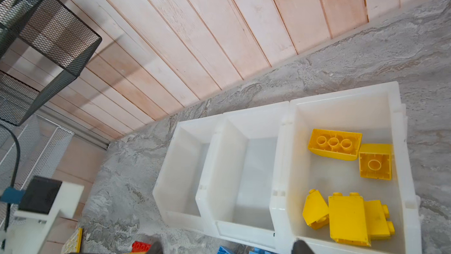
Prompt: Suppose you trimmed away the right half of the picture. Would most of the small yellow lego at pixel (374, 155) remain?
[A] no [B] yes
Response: A

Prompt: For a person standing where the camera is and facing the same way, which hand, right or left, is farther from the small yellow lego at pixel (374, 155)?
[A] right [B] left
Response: B

